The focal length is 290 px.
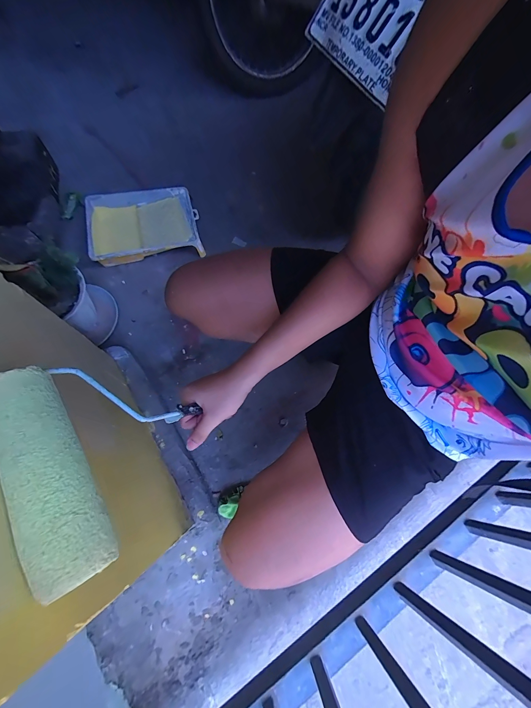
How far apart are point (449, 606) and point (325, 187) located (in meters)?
1.176

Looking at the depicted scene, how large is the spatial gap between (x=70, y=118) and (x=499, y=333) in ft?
4.469

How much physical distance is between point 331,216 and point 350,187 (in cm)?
10.9

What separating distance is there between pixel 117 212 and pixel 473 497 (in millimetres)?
1267

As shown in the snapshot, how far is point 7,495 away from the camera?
0.211 metres

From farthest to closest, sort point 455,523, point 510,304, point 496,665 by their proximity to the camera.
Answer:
point 455,523, point 496,665, point 510,304

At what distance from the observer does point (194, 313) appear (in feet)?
1.703

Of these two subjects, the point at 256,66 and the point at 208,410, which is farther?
the point at 256,66

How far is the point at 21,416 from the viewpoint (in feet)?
0.765

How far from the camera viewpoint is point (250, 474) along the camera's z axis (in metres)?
0.743

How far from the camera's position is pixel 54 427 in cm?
24.3

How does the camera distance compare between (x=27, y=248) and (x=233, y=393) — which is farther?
(x=27, y=248)

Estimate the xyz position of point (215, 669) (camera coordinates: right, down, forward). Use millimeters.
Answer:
(-113, 711, 644)

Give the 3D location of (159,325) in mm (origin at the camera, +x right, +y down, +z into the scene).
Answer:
(-317, -84, 851)

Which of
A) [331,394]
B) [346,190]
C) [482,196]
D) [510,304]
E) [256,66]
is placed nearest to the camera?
[482,196]

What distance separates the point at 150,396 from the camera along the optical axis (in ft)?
2.431

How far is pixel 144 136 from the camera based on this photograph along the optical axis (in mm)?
1155

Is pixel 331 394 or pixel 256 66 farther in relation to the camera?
pixel 256 66

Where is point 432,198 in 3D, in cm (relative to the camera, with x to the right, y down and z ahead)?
(14.3, -13.3, 24.5)

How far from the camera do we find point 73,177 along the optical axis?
1039 mm

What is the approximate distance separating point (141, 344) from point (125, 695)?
76.0 cm

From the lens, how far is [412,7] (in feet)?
1.246

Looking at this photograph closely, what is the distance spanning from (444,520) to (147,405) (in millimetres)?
740
